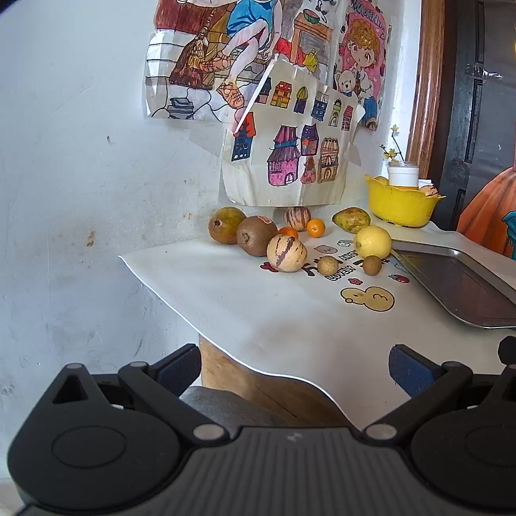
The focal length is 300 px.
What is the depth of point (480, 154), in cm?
80.8
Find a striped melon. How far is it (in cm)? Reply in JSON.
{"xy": [287, 252], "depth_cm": 33.9}
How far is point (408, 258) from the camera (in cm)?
48.5
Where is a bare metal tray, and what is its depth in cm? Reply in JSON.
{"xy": [470, 285], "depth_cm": 41.8}
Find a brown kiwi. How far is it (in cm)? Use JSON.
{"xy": [255, 235], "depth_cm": 36.9}
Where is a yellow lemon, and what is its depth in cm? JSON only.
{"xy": [373, 242], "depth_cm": 42.3}
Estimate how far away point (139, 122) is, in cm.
28.8
